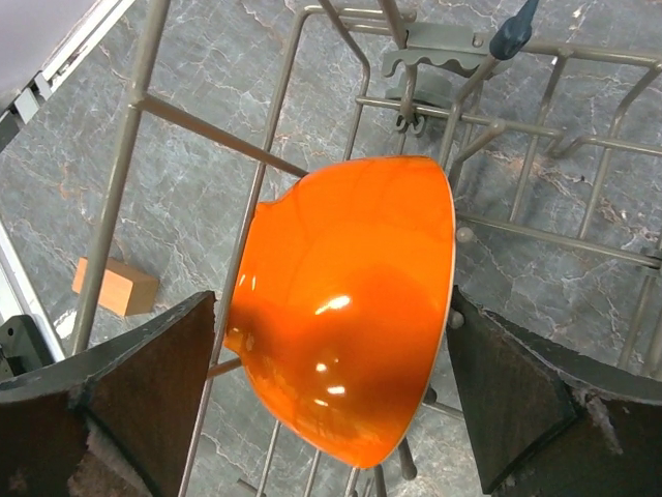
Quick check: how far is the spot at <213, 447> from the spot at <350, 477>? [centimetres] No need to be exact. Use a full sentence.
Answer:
In the real scene, the spot at <213, 447> and the spot at <350, 477> are separated by 10 centimetres, point to point.
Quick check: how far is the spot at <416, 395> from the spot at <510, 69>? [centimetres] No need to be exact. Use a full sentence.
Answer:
In the real scene, the spot at <416, 395> and the spot at <510, 69> are separated by 19 centimetres, point to point.
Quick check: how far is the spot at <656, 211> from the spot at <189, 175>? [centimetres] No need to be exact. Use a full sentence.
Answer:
In the real scene, the spot at <656, 211> and the spot at <189, 175> are separated by 27 centimetres, point to point.
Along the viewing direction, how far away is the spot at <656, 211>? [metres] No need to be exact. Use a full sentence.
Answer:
The spot at <656, 211> appears at a camera distance of 0.21 metres.
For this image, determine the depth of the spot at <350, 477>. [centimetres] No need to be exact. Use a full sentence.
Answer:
From where the picture was taken, the spot at <350, 477> is about 25 centimetres away.
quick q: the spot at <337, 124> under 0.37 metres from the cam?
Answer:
yep
